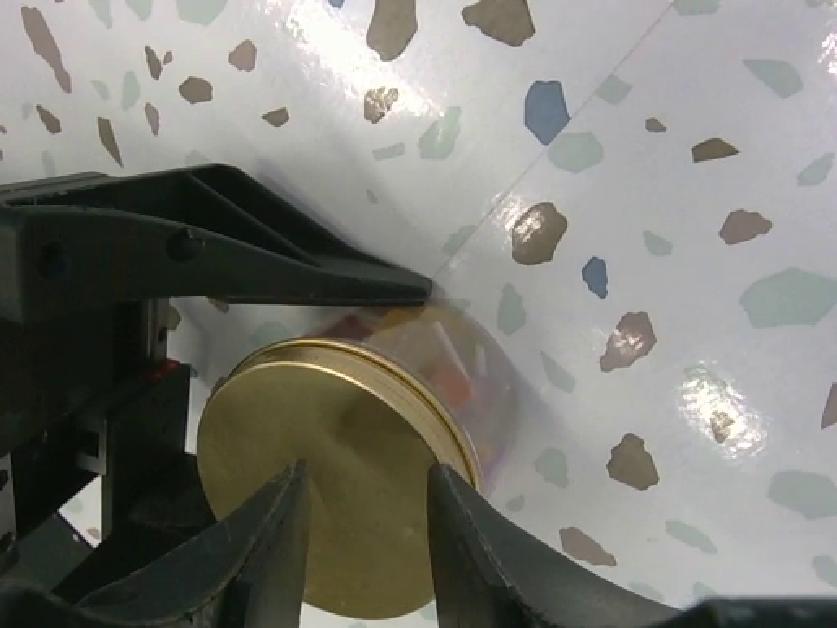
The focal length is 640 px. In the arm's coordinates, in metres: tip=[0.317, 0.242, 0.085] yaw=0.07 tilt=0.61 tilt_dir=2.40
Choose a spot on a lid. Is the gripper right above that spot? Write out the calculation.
Lid: pixel (327, 485)
Going straight down, the gripper lands at: (385, 452)
Gap right in the image ≈ -0.016 m
Gap up in the image ≈ -0.013 m
Image right, in the arm's axes = (cos(yaw), sin(yaw)) = (cos(0.07), sin(0.07)) = (0.998, 0.070)
Image up, in the arm's axes = (-sin(yaw), cos(yaw)) = (-0.070, 0.998)
Move = gap right × image right + gap up × image up = -0.016 × (0.998, 0.070) + (-0.013) × (-0.070, 0.998) = (-0.015, -0.014) m
New position = tip + move = (0.317, 0.242) + (-0.015, -0.014) = (0.302, 0.228) m
Length of the move = √((-0.015)² + (-0.014)²) = 0.021 m
Lined up (within 0.02 m)? 0.021 ≥ 0.02, so no
